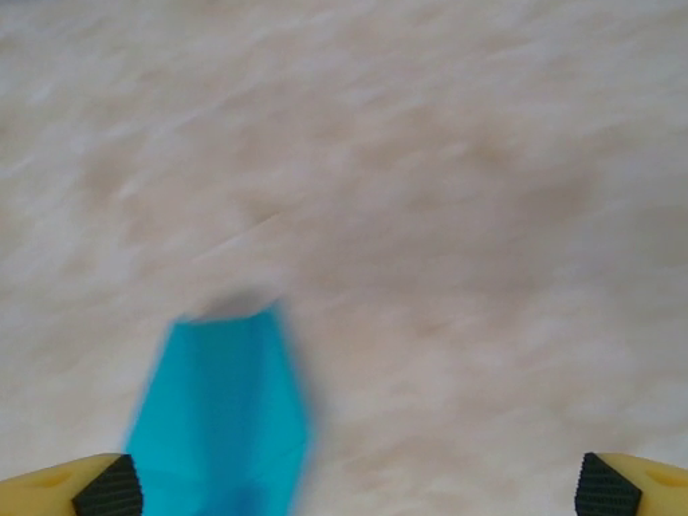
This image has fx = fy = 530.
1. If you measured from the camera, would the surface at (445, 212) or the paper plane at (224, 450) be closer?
paper plane at (224, 450)
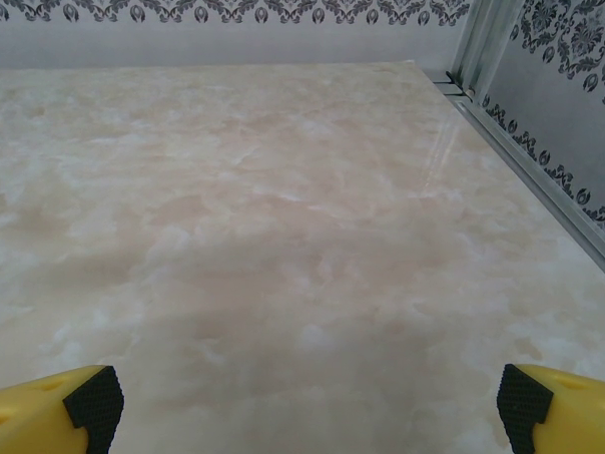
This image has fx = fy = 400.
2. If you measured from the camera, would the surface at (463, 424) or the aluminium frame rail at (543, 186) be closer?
surface at (463, 424)
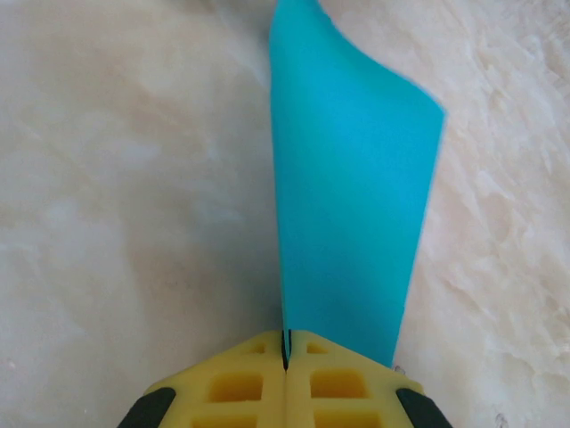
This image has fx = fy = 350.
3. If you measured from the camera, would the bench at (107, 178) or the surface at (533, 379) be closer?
bench at (107, 178)
